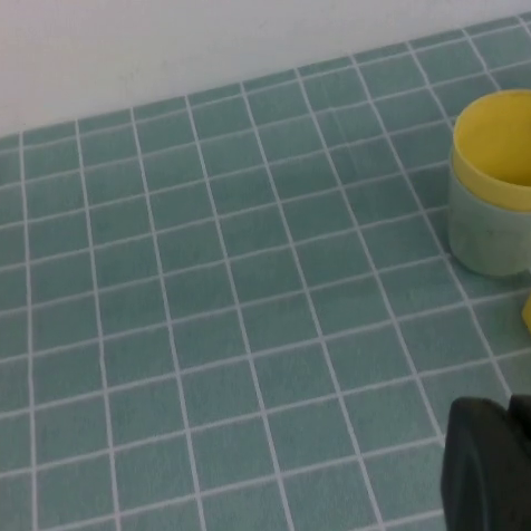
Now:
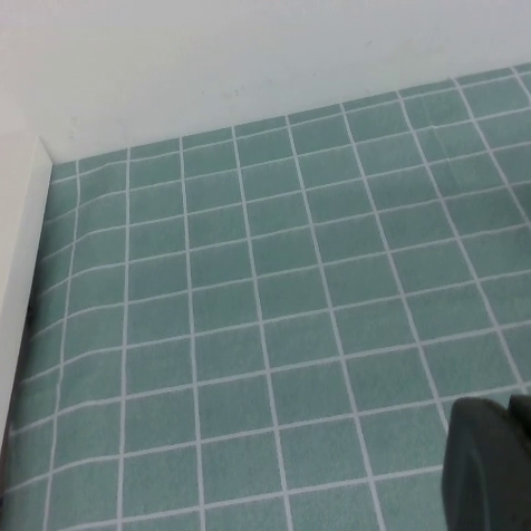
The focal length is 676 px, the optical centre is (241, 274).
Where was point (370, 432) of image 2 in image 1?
[278, 429]
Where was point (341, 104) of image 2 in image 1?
[242, 83]
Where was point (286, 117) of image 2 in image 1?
[185, 98]
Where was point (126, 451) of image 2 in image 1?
[38, 463]
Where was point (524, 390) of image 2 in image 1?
[419, 381]
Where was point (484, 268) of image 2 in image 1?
[382, 259]
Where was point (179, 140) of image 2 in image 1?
[74, 123]
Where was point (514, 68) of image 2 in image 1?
[410, 44]
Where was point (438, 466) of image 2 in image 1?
[341, 459]
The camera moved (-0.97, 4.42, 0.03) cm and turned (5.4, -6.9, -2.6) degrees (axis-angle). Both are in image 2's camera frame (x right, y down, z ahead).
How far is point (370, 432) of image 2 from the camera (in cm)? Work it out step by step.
Same point in image 1: (278, 429)
Lens distortion: small
Without the rotation = (278, 429) rotated by (-5.4, 6.9, 2.6) degrees = (354, 504)
Shift in y = 504 - 432 = 72 px
Pixels from centre = 504 - 274 = 230 px
Depth = (focal length · move down - pixels from centre · move ahead) / shift = (676 · 4.42 - 230 · 0.03) / 72 = (2987.92 - 6.9) / 72 = 2981.02 / 72 = 41.4 cm
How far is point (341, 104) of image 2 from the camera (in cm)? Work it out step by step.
Same point in image 1: (242, 83)
Lens distortion: small
Without the rotation = (242, 83) rotated by (-5.4, 6.9, 2.6) degrees = (330, 151)
Shift in y = 151 - 104 = 47 px
Pixels from centre = 151 - 274 = -123 px
Depth = (focal length · move down - pixels from centre · move ahead) / shift = (676 · 4.42 - (-123) · 0.03) / 47 = (2987.92 - (-3.69)) / 47 = 2991.61 / 47 = 63.7 cm
